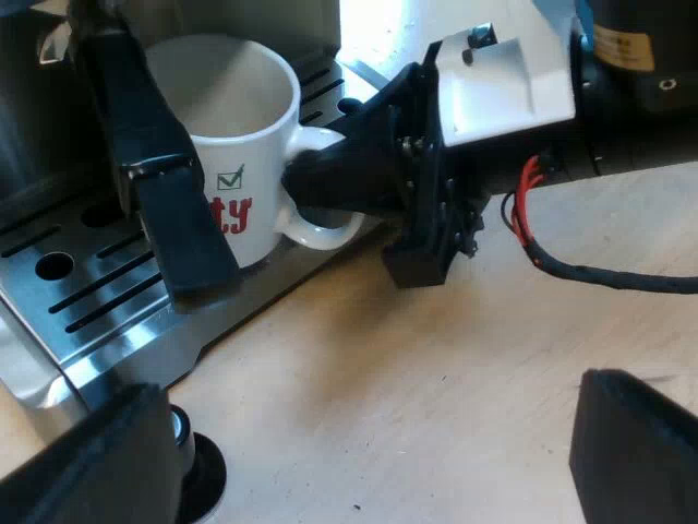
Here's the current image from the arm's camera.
- How far would I have to move to get from the bare table at (459, 371) to the dark handle at (164, 164) in a straight line? A rough figure will do.
- approx. 0.25 metres
- How far does the dark handle at (164, 164) lie from the point of view of this shot? A rough figure will do.
- approx. 0.21 metres
- How far from the camera would you say the drip tray at (99, 289) is? A rough figure will do.
- approx. 0.35 metres
- From the camera, how far is the bare table at (459, 371)? A rough figure will do.
- approx. 0.40 metres
- Estimate how far the drip tray at (99, 289) lies from the point at (308, 88) in the physical scene. A rough figure will do.
- approx. 0.21 metres
- At what distance from the camera does the point at (485, 498) appear? A rough figure will do.
- approx. 0.36 metres
- does the point at (498, 115) exceed 0.2 metres in distance from the camera
- yes
- Who's closer to the camera, the point at (609, 164) or the point at (308, 88)?
- the point at (609, 164)
